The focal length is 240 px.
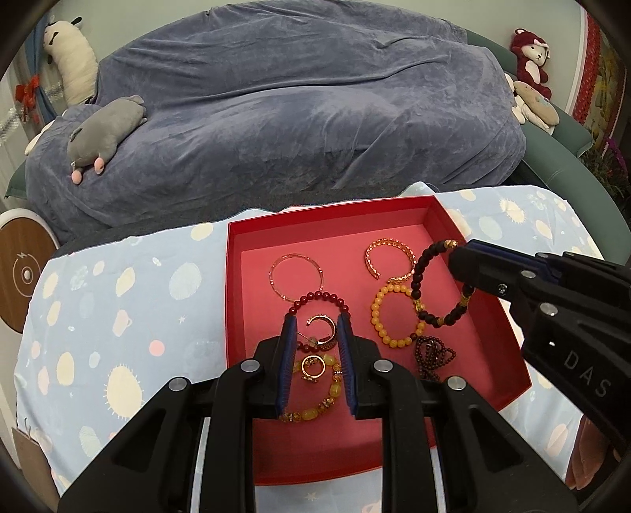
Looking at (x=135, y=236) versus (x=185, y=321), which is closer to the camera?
(x=185, y=321)

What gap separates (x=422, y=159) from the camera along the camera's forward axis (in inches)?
29.55

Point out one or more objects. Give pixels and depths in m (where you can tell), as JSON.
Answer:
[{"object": "black bead bracelet", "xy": [424, 292]}, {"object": "red tray", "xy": [237, 284], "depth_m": 0.230}, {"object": "gold hoop earring", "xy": [323, 332]}, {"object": "blue-grey cover", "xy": [296, 118], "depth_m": 0.645}, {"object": "pale blue spotted cloth", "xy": [99, 316]}, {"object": "grey plush toy", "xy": [105, 130]}]

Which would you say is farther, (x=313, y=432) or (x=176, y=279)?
(x=176, y=279)

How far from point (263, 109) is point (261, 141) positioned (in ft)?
0.473

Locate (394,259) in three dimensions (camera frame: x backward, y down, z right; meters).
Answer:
(-0.267, 0.003, 0.089)

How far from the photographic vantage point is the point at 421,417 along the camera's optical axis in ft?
0.174

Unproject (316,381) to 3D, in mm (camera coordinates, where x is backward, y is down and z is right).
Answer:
(-186, 105, 0)

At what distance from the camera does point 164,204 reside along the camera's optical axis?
2.246 ft

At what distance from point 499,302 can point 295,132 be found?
2.172 feet

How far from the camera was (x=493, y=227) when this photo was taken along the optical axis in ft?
0.990

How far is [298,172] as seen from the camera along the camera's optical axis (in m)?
0.727

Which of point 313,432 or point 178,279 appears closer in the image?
point 313,432

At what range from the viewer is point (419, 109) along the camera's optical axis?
69.8 centimetres

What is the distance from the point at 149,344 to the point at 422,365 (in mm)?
277

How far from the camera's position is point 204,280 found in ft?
0.835

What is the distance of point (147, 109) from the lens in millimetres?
788

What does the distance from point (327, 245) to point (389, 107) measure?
0.710 meters
